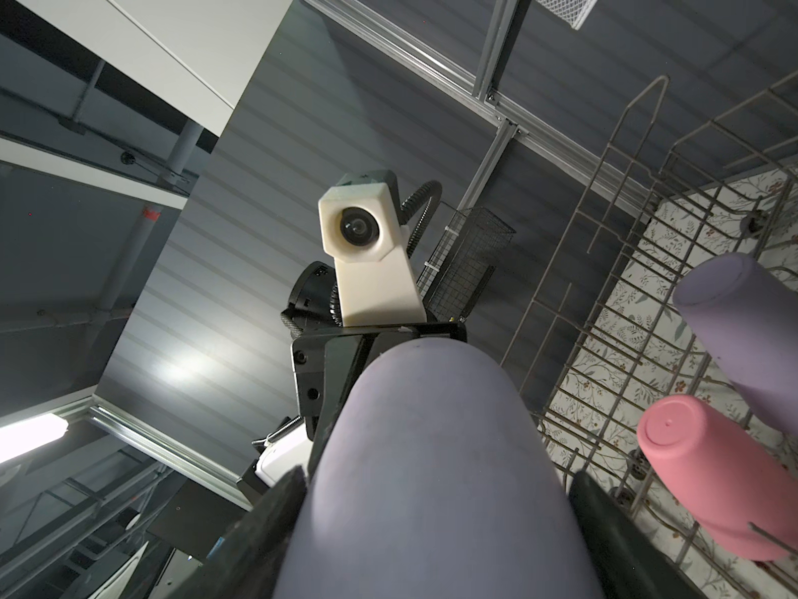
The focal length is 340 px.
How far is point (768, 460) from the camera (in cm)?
25.2
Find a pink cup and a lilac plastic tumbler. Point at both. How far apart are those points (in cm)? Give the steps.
Pink cup: at (713, 465), depth ≈ 24.2 cm
Lilac plastic tumbler: at (773, 345), depth ≈ 24.2 cm
Offset across the image ≈ 9.1 cm
Depth offset = 24.2 - 24.2 = 0.0 cm
Distance = √(offset across the image² + depth offset²) = √(9.1² + 0.0²) = 9.1 cm
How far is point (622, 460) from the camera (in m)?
0.482
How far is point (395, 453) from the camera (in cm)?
7.7
